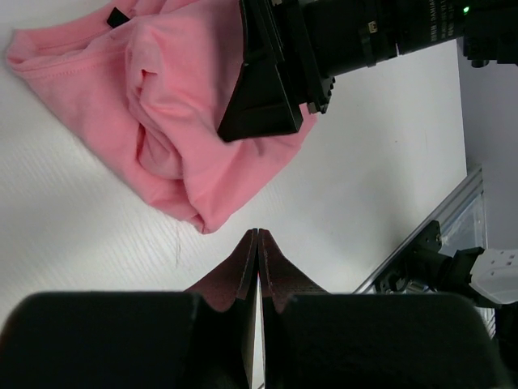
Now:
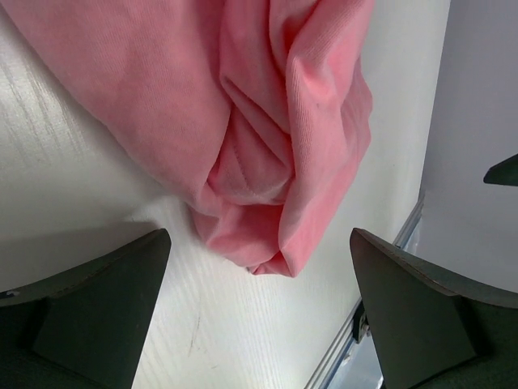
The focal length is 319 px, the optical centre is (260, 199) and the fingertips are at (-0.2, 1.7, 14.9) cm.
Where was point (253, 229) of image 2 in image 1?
[180, 196]
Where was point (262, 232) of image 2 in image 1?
[184, 197]
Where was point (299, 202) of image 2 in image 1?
[186, 172]
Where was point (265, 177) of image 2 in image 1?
[161, 157]
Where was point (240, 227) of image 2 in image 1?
[175, 195]
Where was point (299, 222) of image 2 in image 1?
[191, 186]
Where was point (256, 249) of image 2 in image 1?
[183, 207]
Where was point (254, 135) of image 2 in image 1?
[153, 136]
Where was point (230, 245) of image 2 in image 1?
[167, 205]
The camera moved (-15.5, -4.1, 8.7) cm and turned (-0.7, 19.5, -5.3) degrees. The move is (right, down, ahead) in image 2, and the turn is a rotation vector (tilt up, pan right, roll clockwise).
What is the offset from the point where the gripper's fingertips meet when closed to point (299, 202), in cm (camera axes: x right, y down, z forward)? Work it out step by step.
Match in image 1: (186, 172)
Lens distortion: small
With the camera's turn undone = (186, 172) rotated by (0.7, -19.5, 5.3) degrees = (60, 150)
Shift in x = 60 - 299 = -239 px
Pixels from centre = 60 - 260 = -200 px
Depth = (focal length * move right - pixels from centre * move ahead) / shift = (319 * (-15.5) - (-200) * 8.7) / (-239) = (-4944.5 - (-1740)) / (-239) = -3204.5 / (-239) = 13.4 cm
Right of the camera = (x - centre x) * depth / focal length = (299 - 260) * 13.4 / 319 = 1.6 cm
Down from the camera = (y - centre y) * depth / focal length = (202 - 199) * 13.4 / 319 = 0.1 cm
Offset = (right, down, depth) - fingertips = (1.6, 0.1, 13.4) - (-0.2, 1.7, 14.9) = (1.8, -1.6, -1.5) cm
Between the fingers? no
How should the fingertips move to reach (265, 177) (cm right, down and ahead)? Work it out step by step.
Match in image 1: (161, 157)
Lens distortion: small
With the camera's turn undone = (161, 157) rotated by (0.7, -19.5, 5.3) degrees = (28, 128)
Shift in x = 28 - 265 = -237 px
Pixels from centre = 28 - 260 = -232 px
Depth = (focal length * move right - pixels from centre * move ahead) / shift = (319 * (-15.5) - (-232) * 8.7) / (-237) = (-4944.5 - (-2018.4)) / (-237) = -2926.1 / (-237) = 12.3 cm
Right of the camera = (x - centre x) * depth / focal length = (265 - 260) * 12.3 / 319 = 0.2 cm
Down from the camera = (y - centre y) * depth / focal length = (177 - 199) * 12.3 / 319 = -0.8 cm
Offset = (right, down, depth) - fingertips = (0.2, -0.8, 12.3) - (-0.2, 1.7, 14.9) = (0.4, -2.5, -2.6) cm
Between the fingers? no
